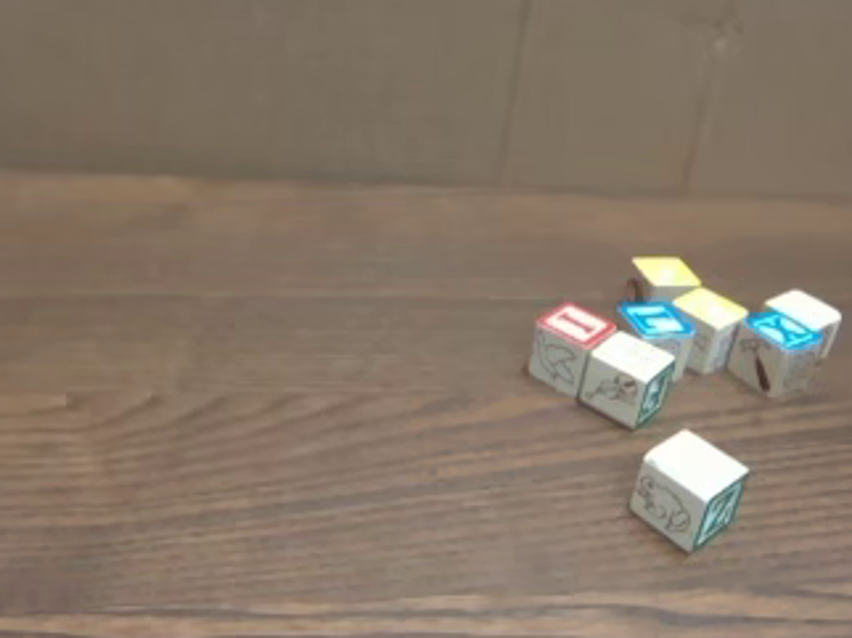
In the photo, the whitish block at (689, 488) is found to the right of the gripper.
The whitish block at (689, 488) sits 32.7 cm from the camera.
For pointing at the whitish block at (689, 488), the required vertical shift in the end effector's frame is down.
